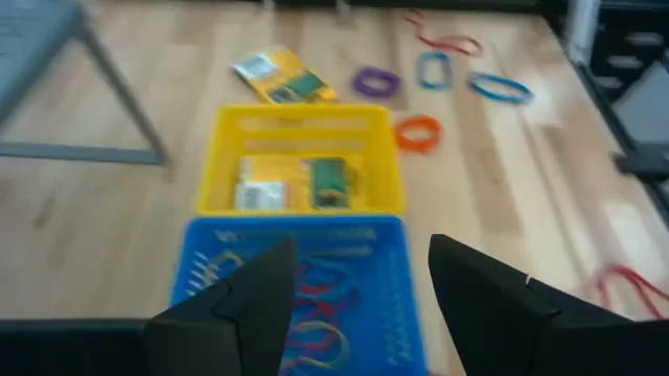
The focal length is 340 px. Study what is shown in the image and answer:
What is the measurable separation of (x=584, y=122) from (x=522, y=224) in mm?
178

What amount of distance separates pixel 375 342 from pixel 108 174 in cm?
29.0

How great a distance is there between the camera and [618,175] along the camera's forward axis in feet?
1.147

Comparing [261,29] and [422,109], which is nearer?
[422,109]

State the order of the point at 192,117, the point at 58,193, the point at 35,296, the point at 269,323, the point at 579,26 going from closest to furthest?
the point at 269,323 → the point at 35,296 → the point at 58,193 → the point at 192,117 → the point at 579,26

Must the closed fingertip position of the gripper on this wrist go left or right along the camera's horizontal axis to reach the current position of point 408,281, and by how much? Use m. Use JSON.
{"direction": "right", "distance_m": 0.036}

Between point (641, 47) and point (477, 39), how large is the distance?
0.301 metres

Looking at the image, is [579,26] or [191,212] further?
[579,26]

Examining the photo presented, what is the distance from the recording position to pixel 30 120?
1.169 ft

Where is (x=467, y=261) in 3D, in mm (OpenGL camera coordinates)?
(33, -18, -84)

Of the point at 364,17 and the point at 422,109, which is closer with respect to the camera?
the point at 422,109

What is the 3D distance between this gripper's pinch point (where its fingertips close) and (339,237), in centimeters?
15.2

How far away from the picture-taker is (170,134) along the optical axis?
1.167 feet

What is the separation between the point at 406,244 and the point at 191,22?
17.21 inches

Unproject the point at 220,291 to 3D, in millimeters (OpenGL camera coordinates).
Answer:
(-23, -20, -67)

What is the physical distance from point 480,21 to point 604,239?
1.164 ft

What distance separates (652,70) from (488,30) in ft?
1.087

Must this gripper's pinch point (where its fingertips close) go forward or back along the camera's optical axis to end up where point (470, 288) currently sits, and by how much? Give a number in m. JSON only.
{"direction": "back", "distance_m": 0.029}

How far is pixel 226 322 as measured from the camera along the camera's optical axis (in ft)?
0.183

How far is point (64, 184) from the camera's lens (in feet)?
1.036

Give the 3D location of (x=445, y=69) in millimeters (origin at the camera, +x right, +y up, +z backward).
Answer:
(140, 156, -433)

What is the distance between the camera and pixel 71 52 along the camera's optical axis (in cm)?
42.0

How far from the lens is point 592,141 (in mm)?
375

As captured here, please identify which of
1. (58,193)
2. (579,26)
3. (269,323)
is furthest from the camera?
(579,26)

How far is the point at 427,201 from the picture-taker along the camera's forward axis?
1.061ft

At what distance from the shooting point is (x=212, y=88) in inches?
15.62

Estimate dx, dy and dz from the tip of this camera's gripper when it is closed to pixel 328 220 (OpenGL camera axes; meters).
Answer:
(-0.016, -0.002, -0.133)
